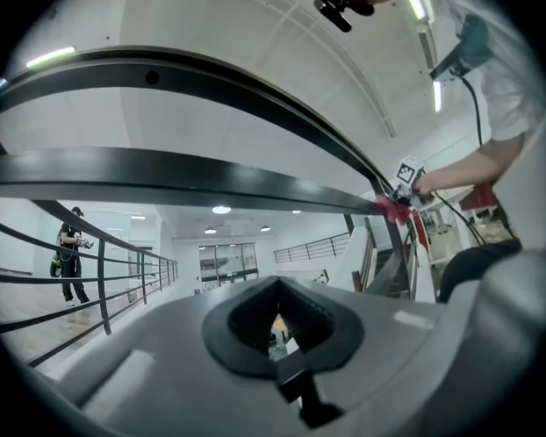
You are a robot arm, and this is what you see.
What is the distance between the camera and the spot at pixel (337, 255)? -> Approximately 493 centimeters.
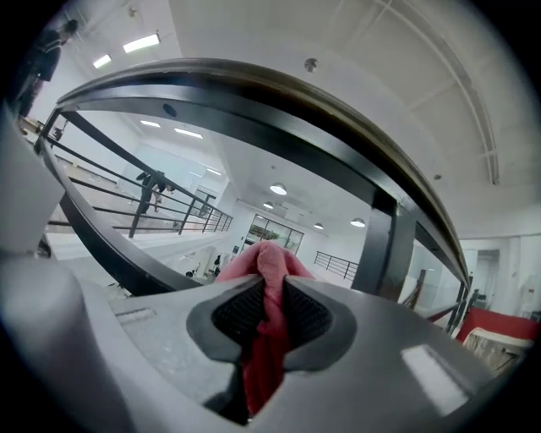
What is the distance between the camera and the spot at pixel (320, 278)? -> Approximately 570 centimeters.
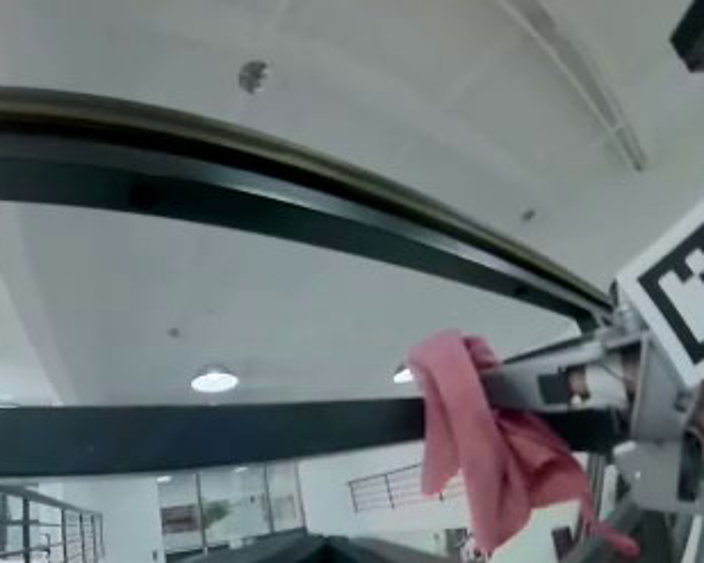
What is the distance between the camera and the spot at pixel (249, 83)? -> Approximately 183 centimeters.
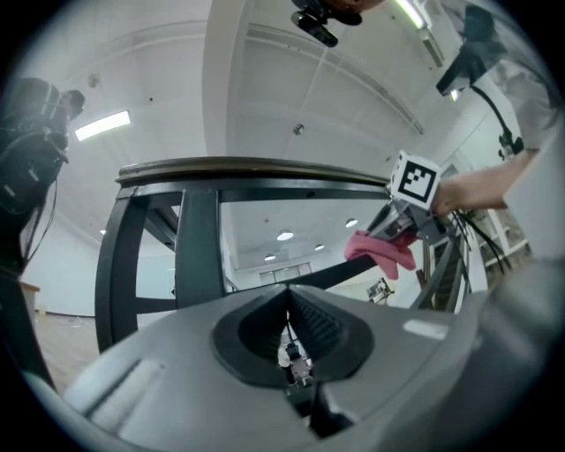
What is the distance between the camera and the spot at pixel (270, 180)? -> Approximately 25 centimeters.
